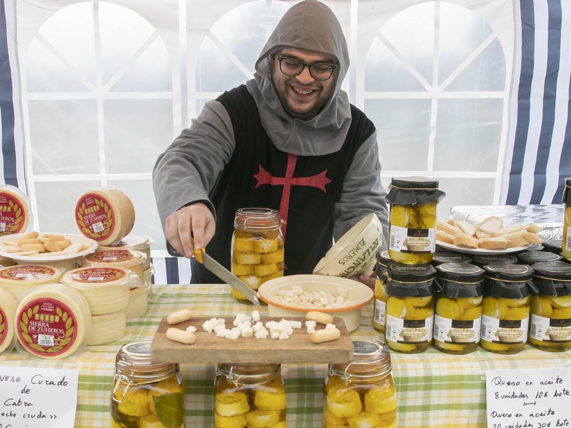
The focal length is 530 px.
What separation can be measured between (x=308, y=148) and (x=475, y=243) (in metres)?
0.89

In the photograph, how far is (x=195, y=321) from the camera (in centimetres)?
122

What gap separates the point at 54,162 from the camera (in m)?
3.50

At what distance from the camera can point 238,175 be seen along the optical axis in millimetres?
2241

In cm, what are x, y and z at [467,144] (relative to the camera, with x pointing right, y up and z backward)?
(129, 49, -377)

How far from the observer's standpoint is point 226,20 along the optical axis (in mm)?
3393

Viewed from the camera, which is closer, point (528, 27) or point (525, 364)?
point (525, 364)

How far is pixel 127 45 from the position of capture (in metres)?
3.39

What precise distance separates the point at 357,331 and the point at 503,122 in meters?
2.75

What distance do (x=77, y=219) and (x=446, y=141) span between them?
284cm

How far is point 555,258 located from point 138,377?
111cm

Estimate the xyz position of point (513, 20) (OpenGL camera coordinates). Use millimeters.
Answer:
(1490, 1267, -3489)

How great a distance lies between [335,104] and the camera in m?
2.15

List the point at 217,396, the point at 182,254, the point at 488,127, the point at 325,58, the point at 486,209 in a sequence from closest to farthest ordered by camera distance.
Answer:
the point at 217,396, the point at 182,254, the point at 325,58, the point at 486,209, the point at 488,127

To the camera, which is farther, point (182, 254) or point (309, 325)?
point (182, 254)

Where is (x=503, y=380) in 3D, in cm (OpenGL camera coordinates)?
(51, -39, -125)

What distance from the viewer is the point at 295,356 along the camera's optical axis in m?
1.08

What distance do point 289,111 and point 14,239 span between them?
112cm

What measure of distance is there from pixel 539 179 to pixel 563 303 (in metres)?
2.64

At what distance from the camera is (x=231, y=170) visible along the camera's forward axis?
2.25 meters

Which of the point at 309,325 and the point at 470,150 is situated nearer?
the point at 309,325

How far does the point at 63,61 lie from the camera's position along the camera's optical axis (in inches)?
131

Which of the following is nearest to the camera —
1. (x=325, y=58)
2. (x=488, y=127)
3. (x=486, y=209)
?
(x=325, y=58)
